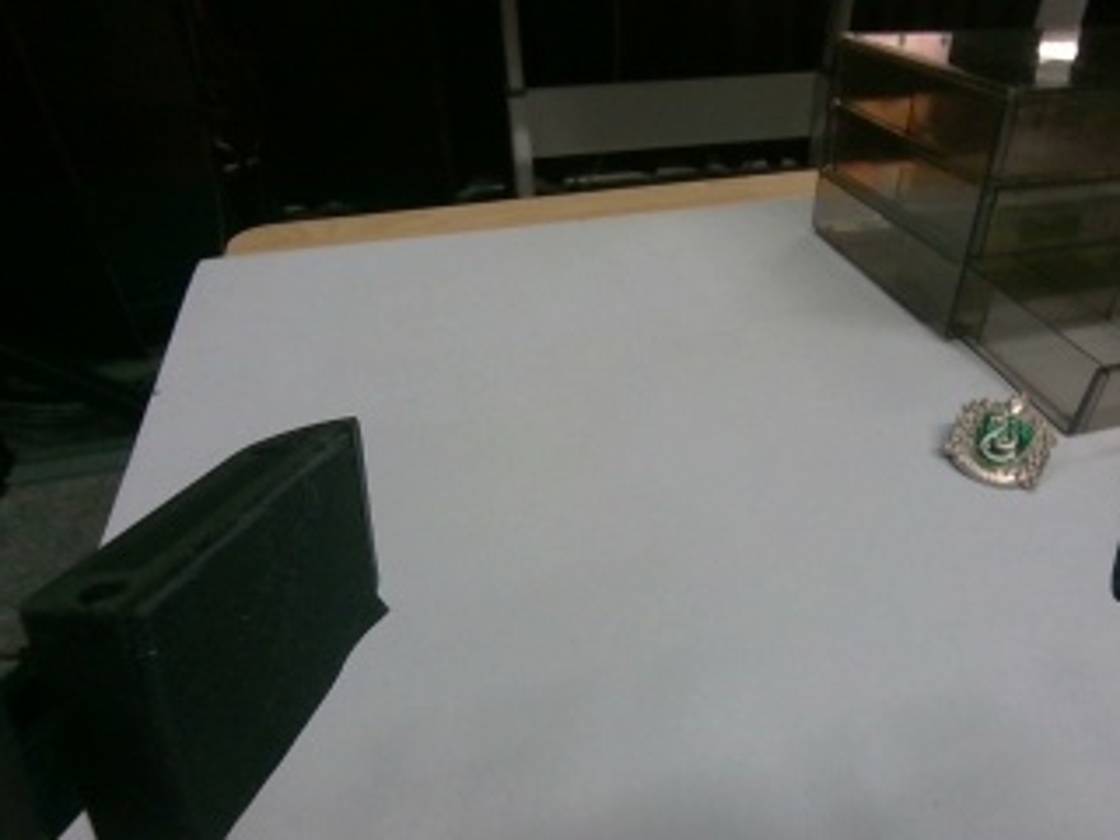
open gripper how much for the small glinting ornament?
~3.4 cm.
